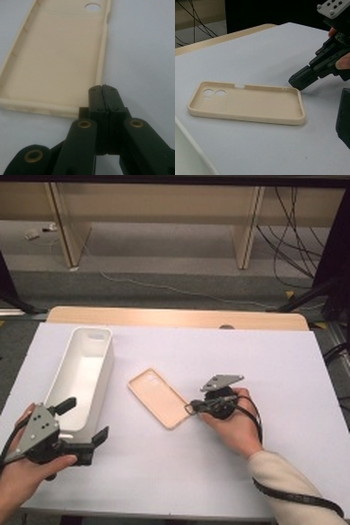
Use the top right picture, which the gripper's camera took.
Question: The point at column 228, row 49 or the case located at column 247, row 102, farther from camera?
Answer: the point at column 228, row 49

Question: Give me the range from the camera to the point at column 181, row 28. Round it.
Answer: 1.64 m

Question: How far is the point at column 330, row 49 from where the picture was taken? Round it.
Answer: 0.32 m

Question: is the point at column 340, row 80 more distant from the lens than the point at column 200, row 93
Answer: yes

Question: Does the point at column 179, row 36 sit beyond the 1.1 m mark from the camera?
Answer: yes

